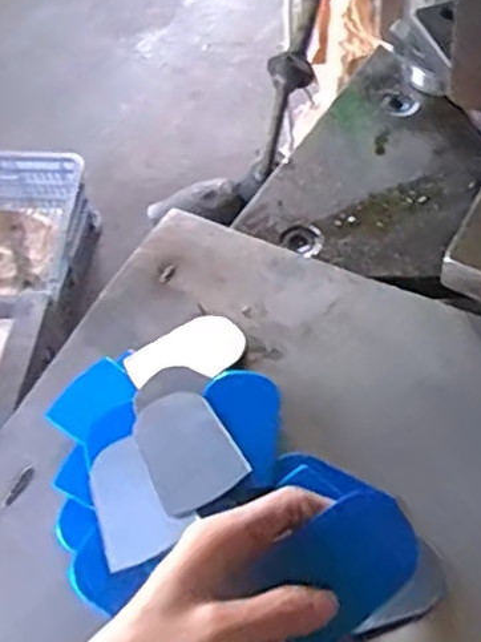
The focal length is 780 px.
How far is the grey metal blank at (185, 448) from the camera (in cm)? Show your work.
Edge pixels: (152, 401), (216, 500)
True size ≈ 6.2 cm
Size in pixels = √((216 - 152)² + (500 - 401)²) = 118 px
Depth = focal length · true size / size in pixels = 780 · 6.2 / 118 = 41.0 cm
